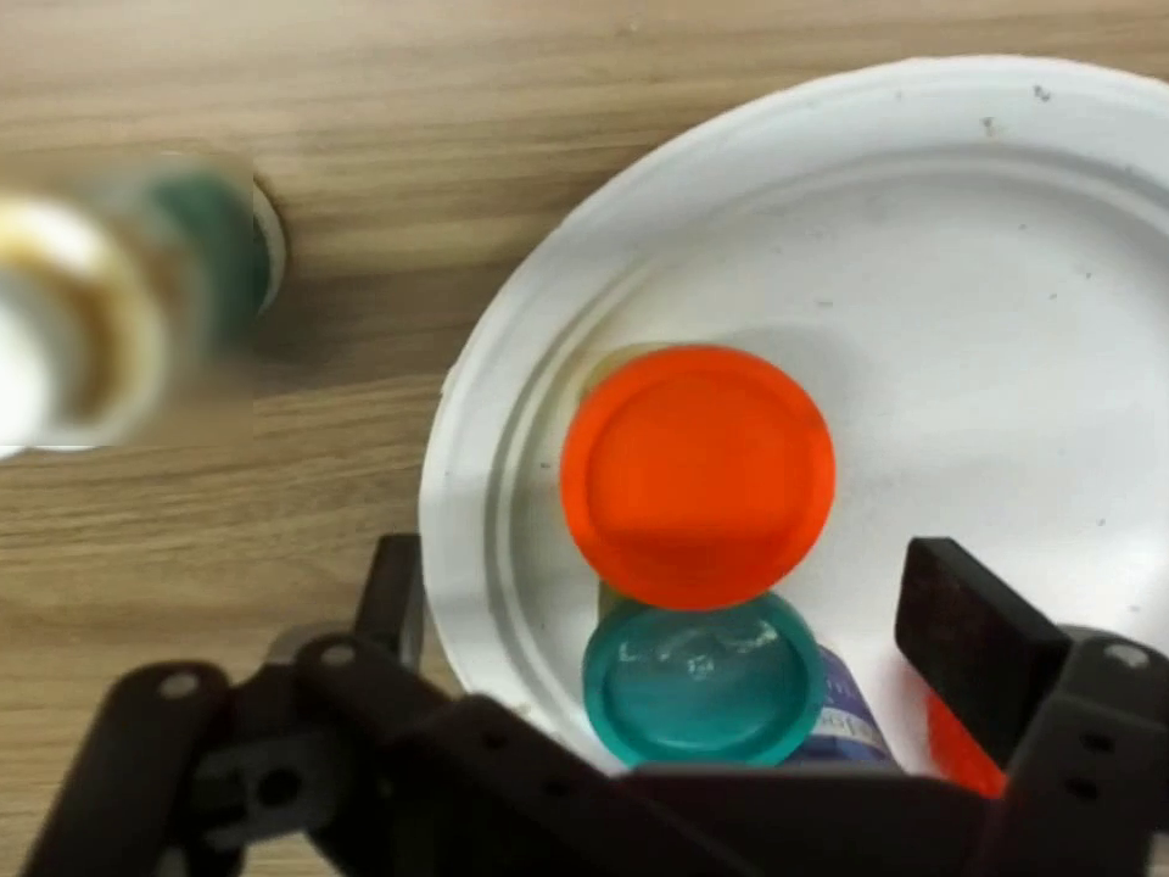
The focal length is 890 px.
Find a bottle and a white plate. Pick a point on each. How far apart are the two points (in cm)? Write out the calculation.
Bottle: at (94, 281), depth ≈ 13.2 cm
White plate: at (965, 229), depth ≈ 19.6 cm
Gap in the image plane ≈ 16.4 cm
Depth gap = 19.6 - 13.2 = 6.4 cm
Straight-line distance = √(gap in the image plane² + depth gap²) = √(16.4² + 6.4²) = 17.6 cm
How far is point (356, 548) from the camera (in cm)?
24.3
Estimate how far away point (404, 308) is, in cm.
21.4
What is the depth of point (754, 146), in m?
0.17
